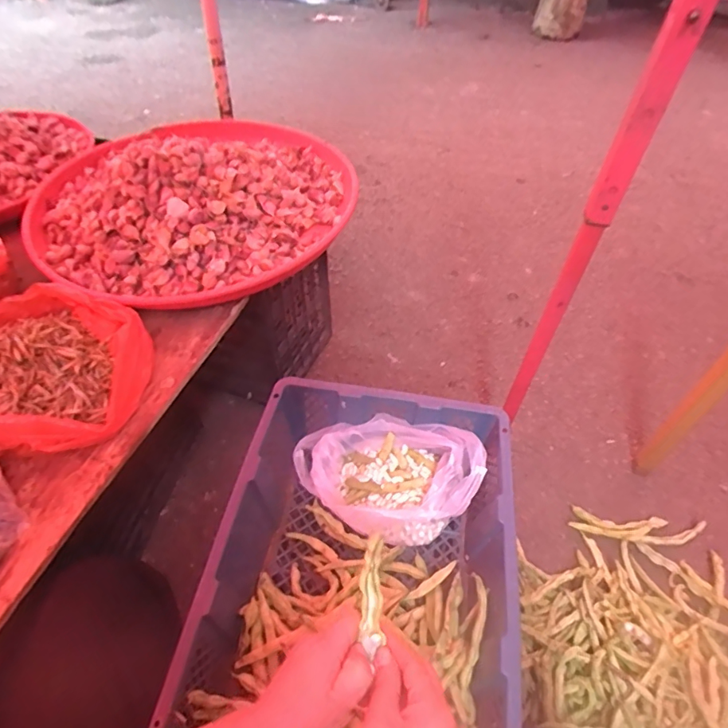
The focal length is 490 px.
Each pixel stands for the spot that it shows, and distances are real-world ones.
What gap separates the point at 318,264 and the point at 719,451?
3.450 ft

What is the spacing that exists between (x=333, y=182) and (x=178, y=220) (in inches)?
13.30

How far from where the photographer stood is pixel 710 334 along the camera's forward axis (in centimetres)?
138.2

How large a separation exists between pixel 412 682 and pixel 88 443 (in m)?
0.499

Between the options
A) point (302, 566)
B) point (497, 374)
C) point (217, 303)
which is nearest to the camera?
point (302, 566)

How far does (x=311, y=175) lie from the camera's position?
1039 mm

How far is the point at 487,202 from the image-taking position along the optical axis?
6.001ft

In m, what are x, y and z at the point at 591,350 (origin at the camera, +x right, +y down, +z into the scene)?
(0.631, -0.039, 1.351)

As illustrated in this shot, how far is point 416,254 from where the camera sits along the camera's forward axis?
1.653m

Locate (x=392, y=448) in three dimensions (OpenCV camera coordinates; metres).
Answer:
(0.045, 0.132, 0.767)

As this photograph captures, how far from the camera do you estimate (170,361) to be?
0.748m

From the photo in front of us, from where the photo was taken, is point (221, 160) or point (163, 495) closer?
point (221, 160)

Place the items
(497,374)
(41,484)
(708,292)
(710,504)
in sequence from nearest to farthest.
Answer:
(41,484)
(710,504)
(497,374)
(708,292)

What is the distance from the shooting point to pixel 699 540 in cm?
98.8

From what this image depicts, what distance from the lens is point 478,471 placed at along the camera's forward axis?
27.19 inches

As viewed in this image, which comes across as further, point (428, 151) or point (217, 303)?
point (428, 151)

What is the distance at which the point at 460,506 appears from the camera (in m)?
0.683

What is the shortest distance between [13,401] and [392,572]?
1.831 ft

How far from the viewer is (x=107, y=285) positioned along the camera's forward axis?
810mm

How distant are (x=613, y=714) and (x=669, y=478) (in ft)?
1.756

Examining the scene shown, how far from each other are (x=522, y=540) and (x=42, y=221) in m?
1.129

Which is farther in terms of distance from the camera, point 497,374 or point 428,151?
point 428,151

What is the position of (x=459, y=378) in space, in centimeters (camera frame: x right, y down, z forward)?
(25.6, 3.9, 129.6)
